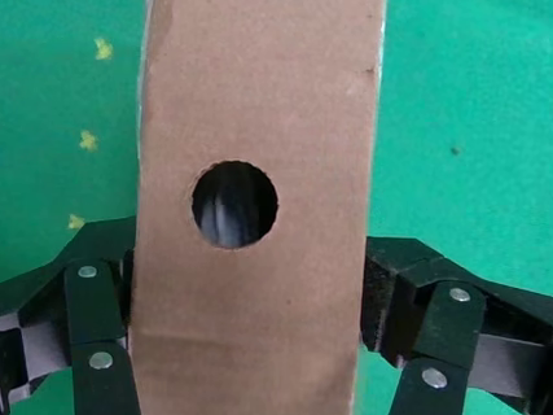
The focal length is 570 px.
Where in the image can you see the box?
[259,68]

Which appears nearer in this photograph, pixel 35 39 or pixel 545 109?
pixel 35 39

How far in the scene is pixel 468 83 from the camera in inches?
18.51

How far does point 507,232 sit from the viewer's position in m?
0.483

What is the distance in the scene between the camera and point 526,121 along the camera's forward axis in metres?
0.489

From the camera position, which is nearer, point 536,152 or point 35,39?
point 35,39

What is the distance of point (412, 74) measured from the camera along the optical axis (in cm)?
45.4

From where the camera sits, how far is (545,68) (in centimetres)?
49.4

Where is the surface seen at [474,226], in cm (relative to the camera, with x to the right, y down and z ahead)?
(15.2, 1.4, 47.2)

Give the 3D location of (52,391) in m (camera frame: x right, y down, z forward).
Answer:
(-0.148, 0.121, 0.357)

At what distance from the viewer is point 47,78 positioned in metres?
0.359

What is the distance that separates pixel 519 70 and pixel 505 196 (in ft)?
0.337

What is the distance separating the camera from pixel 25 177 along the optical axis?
35.3cm

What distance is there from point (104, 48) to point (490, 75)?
304 mm

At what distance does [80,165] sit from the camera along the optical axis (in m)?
0.366

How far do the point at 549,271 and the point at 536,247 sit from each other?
0.024 m
